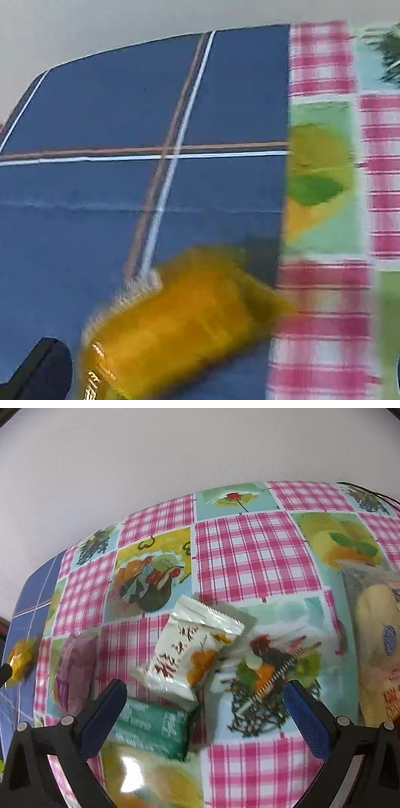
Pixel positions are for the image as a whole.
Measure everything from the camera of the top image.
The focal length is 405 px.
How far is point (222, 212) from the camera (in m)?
0.242
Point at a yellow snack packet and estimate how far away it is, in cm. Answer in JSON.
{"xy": [175, 337], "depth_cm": 16.7}
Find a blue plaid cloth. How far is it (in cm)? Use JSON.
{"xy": [116, 106], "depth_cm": 32.6}
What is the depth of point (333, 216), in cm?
22.1
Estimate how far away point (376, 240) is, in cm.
20.8
